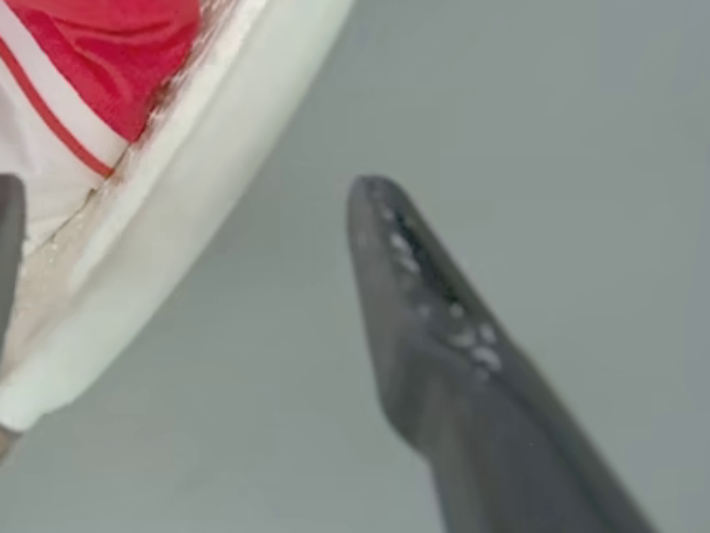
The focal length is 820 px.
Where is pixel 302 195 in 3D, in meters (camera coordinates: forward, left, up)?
(0.309, 0.020, 0.027)

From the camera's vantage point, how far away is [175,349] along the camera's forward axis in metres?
0.306

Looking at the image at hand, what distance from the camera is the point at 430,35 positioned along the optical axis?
31.1 cm

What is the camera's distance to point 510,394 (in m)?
0.084

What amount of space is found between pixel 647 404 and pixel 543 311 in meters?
0.054

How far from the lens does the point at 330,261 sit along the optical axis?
31.5 cm

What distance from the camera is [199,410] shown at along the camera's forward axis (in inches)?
12.26

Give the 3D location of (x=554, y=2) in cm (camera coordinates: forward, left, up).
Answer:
(32.0, -7.4, 10.0)

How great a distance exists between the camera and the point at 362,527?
33.2 centimetres

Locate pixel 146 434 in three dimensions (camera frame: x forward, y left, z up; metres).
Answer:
(0.307, 0.078, -0.063)

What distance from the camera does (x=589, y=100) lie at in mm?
328

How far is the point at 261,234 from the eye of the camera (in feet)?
1.008

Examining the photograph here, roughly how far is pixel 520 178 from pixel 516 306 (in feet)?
0.159

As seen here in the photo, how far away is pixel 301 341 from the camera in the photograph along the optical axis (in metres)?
0.317
